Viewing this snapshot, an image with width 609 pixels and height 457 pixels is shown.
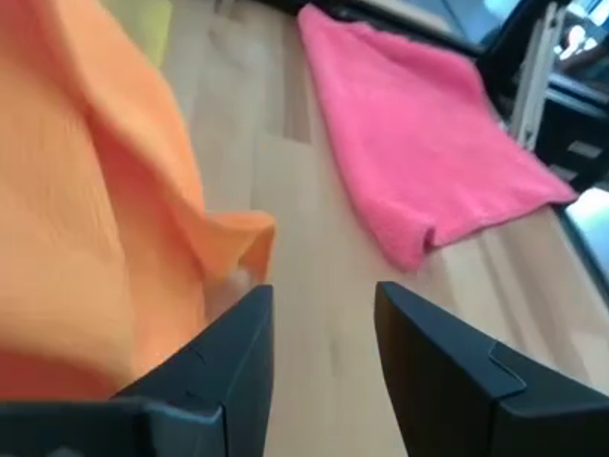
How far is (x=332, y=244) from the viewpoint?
28.7 cm

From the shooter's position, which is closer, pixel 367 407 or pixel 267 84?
pixel 367 407

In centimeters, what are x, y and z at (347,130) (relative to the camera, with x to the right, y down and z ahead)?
(3.1, -7.3, 35.9)

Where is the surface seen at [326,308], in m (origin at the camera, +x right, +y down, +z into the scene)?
(0.011, 0.042, 0.253)

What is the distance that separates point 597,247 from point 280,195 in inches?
11.26

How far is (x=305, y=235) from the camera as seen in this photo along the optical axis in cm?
28.3

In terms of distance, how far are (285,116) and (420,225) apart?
136 mm

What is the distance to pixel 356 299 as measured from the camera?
26.5cm

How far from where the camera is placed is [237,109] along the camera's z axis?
340 mm

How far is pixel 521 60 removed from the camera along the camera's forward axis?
528 millimetres

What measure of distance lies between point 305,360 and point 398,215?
0.112m

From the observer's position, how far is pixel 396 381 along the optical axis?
93 mm

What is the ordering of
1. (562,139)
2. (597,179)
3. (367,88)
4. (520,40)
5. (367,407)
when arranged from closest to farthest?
(367,407) < (367,88) < (520,40) < (562,139) < (597,179)

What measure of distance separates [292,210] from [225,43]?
0.185m

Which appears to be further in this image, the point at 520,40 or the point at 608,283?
the point at 520,40

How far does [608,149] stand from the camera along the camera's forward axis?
25.09 inches

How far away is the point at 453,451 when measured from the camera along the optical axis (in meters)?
0.071

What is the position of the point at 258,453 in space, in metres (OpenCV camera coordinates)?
(-0.008, 0.038, 0.082)

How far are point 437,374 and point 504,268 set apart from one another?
0.953ft

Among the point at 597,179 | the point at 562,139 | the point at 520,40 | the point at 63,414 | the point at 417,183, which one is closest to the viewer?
the point at 63,414

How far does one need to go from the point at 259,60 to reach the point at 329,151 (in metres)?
0.112

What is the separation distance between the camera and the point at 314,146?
0.346m

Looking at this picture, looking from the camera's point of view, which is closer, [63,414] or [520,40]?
[63,414]
